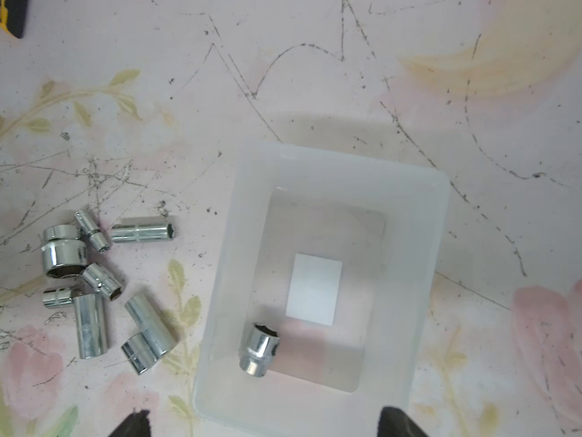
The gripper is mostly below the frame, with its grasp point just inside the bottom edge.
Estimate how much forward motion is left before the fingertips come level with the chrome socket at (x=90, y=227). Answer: 16.6 cm
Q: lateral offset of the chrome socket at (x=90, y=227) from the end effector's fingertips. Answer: left 14.2 cm
